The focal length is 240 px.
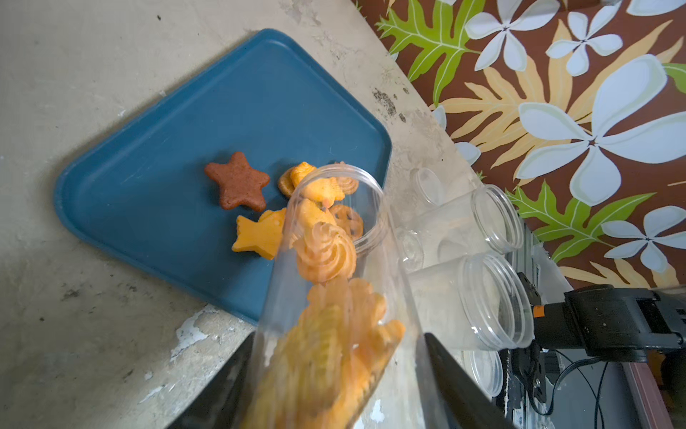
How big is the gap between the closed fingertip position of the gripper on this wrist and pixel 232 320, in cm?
11.3

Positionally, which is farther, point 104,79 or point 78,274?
point 104,79

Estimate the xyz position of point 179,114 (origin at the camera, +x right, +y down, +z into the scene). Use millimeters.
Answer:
(-137, -78, 204)

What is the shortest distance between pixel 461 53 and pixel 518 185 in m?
0.321

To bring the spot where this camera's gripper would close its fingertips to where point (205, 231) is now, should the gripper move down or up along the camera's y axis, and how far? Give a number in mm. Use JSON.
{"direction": "up", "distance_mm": 37}

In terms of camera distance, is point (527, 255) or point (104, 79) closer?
point (104, 79)

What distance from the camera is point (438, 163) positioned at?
46.8 centimetres

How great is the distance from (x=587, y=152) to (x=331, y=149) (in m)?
0.552

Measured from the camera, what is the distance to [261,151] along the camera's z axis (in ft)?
0.781

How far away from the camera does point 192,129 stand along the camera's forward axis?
0.674 feet

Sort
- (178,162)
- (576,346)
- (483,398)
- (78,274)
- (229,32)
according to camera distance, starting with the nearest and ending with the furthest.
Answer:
(483,398) → (78,274) → (178,162) → (229,32) → (576,346)

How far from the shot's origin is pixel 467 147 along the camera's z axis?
61.4 cm

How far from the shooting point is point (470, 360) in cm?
30.5

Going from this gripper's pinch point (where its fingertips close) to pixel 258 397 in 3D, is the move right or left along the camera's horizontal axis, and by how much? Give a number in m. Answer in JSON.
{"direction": "left", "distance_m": 0.020}

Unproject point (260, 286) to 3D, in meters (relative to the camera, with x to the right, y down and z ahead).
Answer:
(-0.064, 0.055, 0.190)

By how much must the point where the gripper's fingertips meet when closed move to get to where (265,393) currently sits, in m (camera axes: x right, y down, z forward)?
(-0.018, -0.011, -0.039)

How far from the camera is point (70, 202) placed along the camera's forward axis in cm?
14.2

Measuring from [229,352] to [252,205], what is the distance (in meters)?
0.101

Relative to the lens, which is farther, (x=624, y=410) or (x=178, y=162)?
(x=624, y=410)

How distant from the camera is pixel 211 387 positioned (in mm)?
67

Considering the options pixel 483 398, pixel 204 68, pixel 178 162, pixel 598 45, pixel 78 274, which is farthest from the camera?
pixel 598 45

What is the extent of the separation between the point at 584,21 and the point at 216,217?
642 mm

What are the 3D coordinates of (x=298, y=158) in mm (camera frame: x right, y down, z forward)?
(-47, -54, 261)

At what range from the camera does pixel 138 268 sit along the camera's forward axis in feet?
0.469

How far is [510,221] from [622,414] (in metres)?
0.636

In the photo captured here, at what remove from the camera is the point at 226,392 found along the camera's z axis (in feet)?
0.217

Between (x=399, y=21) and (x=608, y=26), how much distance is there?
0.371 metres
